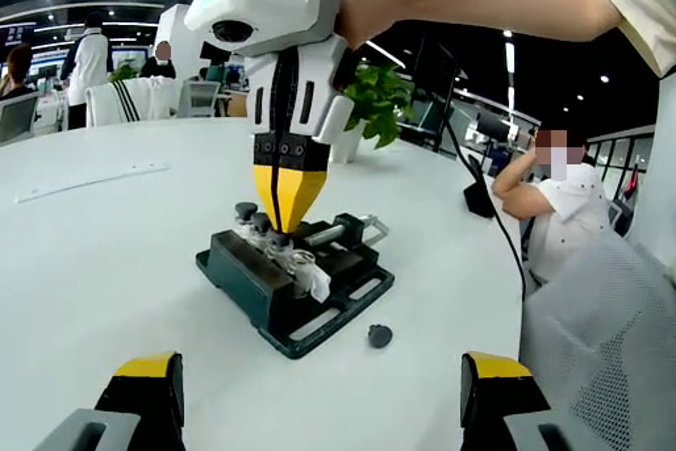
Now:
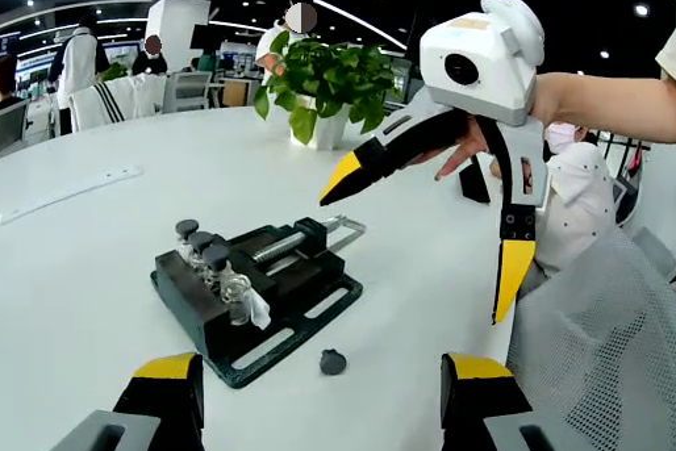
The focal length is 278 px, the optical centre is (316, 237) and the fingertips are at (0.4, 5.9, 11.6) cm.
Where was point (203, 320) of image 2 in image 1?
[272, 288]
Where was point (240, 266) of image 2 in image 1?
[299, 245]
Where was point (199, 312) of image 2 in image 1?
[266, 281]
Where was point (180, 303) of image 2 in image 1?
[242, 275]
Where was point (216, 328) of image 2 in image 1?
[280, 298]
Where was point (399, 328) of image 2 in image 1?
[429, 313]
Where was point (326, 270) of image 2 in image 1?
[365, 260]
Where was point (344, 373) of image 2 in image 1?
[389, 348]
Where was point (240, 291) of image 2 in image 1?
[304, 264]
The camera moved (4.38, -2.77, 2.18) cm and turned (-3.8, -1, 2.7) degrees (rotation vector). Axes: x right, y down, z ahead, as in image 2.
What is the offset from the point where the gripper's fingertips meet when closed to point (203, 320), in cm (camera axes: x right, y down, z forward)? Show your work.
Same point in image 1: (272, 288)
Lens distortion: too large to triangulate
Depth ~ 15.1 cm
Right of the camera ~ -6.8 cm
Down from the camera ~ 4.9 cm
From the fingertips = (right, down, depth) - fingertips = (-6.8, 4.9, 15.1) - (0.4, 5.9, 11.6) = (-7.2, -1.0, 3.5) cm
Between the fingers? no
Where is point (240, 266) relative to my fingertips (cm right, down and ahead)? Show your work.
Same point in image 1: (299, 245)
Lens distortion: small
With the camera's turn undone = (299, 245) rotated by (3.8, 1, -2.7) degrees = (304, 227)
Parallax in x = 304 - 240 = 64 px
Pixels from centre = 304 - 316 = -12 px
Depth = (focal length * move right - pixels from centre * move ahead) / parallax = (278 * 4.38 - (-12) * 2.18) / 64 = (1217.64 - (-26.16)) / 64 = 1243.8 / 64 = 19.4 cm
Right of the camera ~ -5.5 cm
Down from the camera ~ 2.1 cm
From the fingertips = (right, down, depth) - fingertips = (-5.5, 2.1, 19.4) - (0.4, 5.9, 11.6) = (-5.9, -3.8, 7.8) cm
Between the fingers? no
